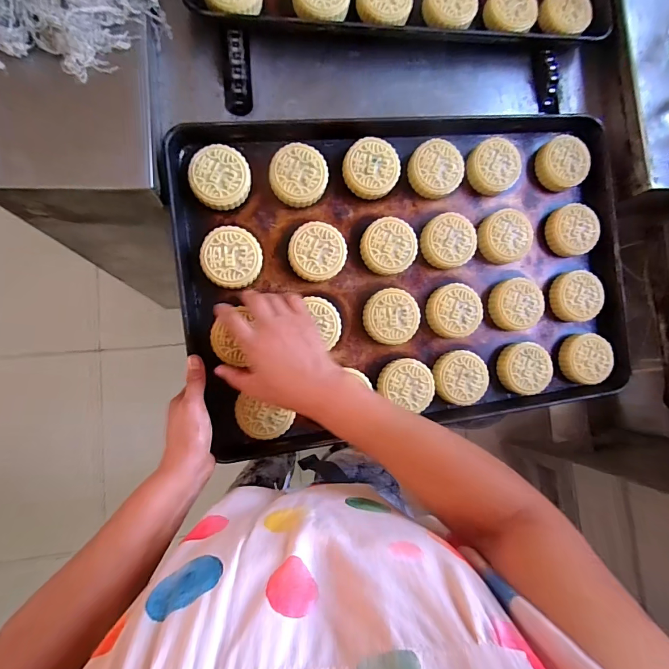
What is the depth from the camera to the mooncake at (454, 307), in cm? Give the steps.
Edge pixels: (425, 310), (483, 310)
True size across the line of sight: about 7.8 cm
Size in the image = 483 - 425 = 58 px
Focal length: about 390 px
Depth = focal length * true size / size in the image = 390 * 7.8 / 58 = 52.4 cm
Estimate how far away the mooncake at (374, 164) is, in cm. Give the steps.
Edge pixels: (371, 136), (371, 200)
True size across the line of sight: about 8.2 cm
Size in the image = 200 - 136 = 64 px
Depth = focal length * true size / size in the image = 390 * 8.2 / 64 = 50.0 cm
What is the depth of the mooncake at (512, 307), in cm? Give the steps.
Edge pixels: (487, 305), (544, 305)
True size across the line of sight: about 8.0 cm
Size in the image = 544 - 487 = 57 px
Depth = focal length * true size / size in the image = 390 * 8.0 / 57 = 54.7 cm
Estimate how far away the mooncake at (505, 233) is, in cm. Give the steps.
Edge pixels: (477, 235), (534, 235)
True size across the line of sight: about 7.8 cm
Size in the image = 534 - 477 = 57 px
Depth = focal length * true size / size in the image = 390 * 7.8 / 57 = 53.4 cm
